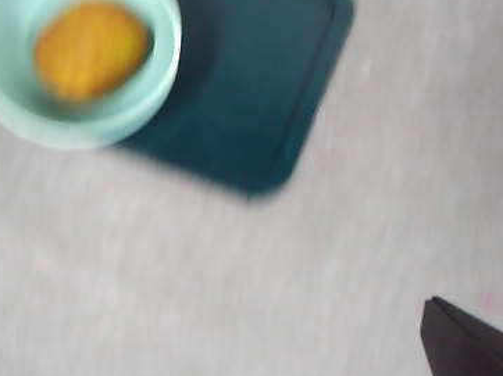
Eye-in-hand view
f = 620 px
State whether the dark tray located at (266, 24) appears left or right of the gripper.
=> Right
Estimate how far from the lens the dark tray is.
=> Approx. 414 millimetres
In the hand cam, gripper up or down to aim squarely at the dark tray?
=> Up
